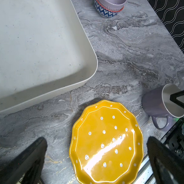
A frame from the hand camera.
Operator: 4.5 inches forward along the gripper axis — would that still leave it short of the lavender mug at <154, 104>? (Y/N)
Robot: Y
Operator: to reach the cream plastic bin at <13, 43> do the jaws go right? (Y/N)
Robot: N
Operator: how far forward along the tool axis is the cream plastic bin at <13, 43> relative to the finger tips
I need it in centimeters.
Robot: Roughly 24.9 centimeters
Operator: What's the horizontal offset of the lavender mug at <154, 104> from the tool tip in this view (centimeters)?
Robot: Right: 16.6 centimeters
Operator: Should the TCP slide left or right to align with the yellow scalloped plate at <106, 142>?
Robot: Right
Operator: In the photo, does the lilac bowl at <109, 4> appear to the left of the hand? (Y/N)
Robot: N
